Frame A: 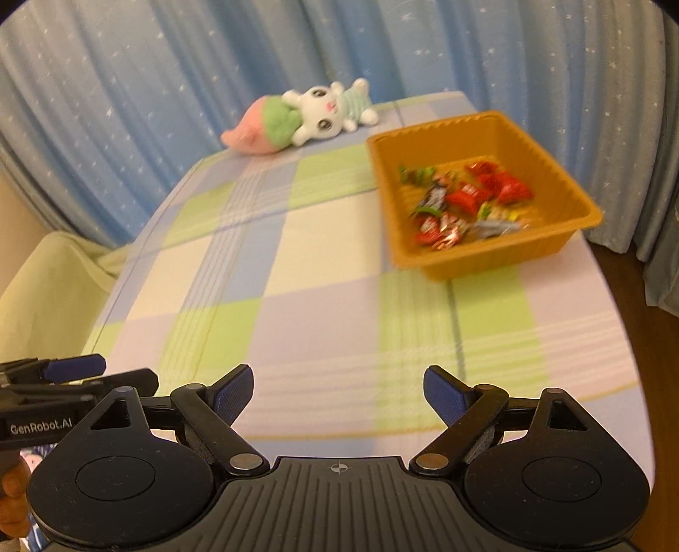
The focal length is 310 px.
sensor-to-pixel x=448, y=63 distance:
62 centimetres
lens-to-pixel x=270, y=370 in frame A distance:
32 centimetres
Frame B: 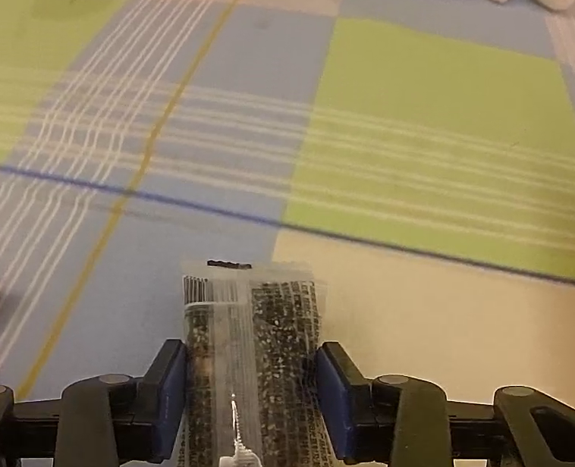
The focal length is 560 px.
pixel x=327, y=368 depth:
12 centimetres
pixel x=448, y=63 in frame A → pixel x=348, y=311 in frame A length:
72 centimetres
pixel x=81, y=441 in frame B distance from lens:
7 centimetres
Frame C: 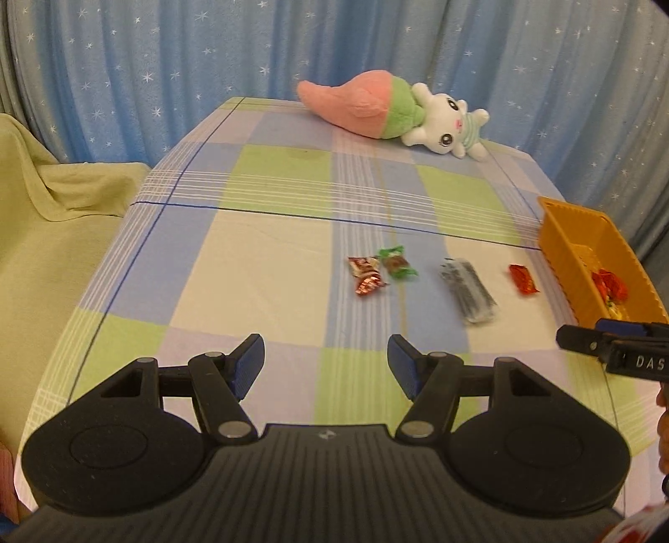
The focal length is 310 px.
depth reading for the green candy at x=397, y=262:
34 centimetres
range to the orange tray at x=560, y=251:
35 centimetres
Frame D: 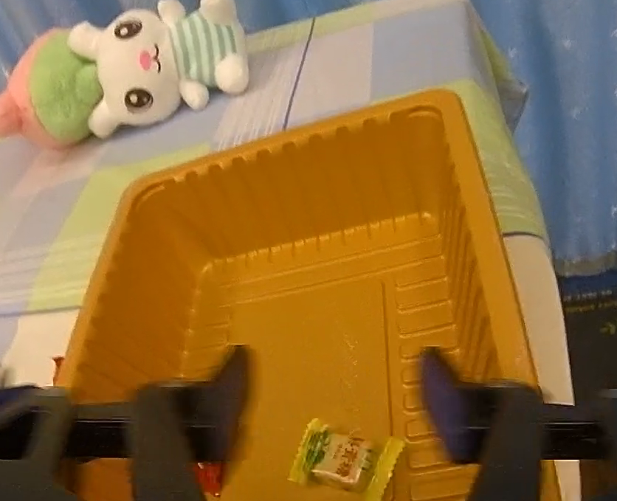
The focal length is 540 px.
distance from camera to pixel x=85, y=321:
28 centimetres
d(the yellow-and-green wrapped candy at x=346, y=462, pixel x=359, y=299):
10 centimetres
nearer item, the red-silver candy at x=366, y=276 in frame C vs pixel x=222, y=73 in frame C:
the red-silver candy at x=366, y=276 in frame C
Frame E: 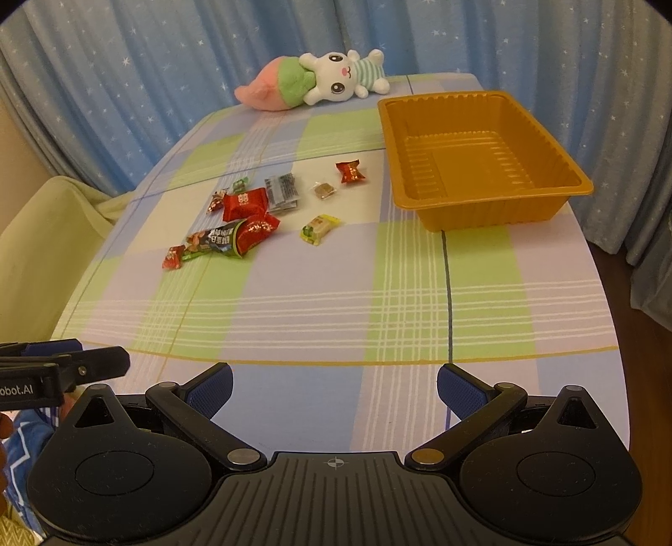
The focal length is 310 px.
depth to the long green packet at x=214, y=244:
38 centimetres
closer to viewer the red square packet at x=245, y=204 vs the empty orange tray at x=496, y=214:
the empty orange tray
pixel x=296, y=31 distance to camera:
71 centimetres
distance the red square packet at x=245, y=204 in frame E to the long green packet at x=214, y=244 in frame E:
8 centimetres
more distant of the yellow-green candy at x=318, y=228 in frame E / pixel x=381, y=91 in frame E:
pixel x=381, y=91 in frame E
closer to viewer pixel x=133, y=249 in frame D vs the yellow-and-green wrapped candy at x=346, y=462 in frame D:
the yellow-and-green wrapped candy at x=346, y=462 in frame D
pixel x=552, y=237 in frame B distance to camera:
24 centimetres
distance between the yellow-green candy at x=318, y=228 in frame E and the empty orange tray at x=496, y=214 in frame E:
20 centimetres
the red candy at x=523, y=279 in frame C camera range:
34 centimetres
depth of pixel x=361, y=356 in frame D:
28 centimetres
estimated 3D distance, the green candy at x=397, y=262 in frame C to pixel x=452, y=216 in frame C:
16 centimetres
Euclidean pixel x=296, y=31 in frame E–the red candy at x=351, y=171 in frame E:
70 centimetres
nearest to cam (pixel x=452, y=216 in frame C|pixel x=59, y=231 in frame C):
pixel x=452, y=216 in frame C
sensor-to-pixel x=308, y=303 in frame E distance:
31 centimetres
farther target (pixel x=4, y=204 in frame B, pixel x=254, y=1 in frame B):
pixel x=254, y=1 in frame B
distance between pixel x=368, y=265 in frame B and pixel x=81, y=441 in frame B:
17 centimetres
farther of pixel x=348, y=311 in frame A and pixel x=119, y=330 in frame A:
pixel x=119, y=330 in frame A
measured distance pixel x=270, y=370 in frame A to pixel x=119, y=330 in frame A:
35 centimetres
